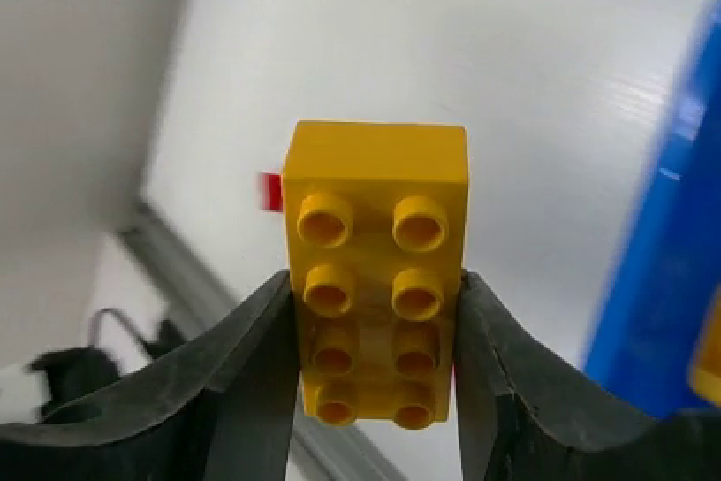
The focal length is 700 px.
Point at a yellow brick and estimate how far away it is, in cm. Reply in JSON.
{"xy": [375, 193], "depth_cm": 11.9}
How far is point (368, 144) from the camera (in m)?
0.127
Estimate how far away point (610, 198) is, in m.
0.370
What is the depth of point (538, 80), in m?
0.411
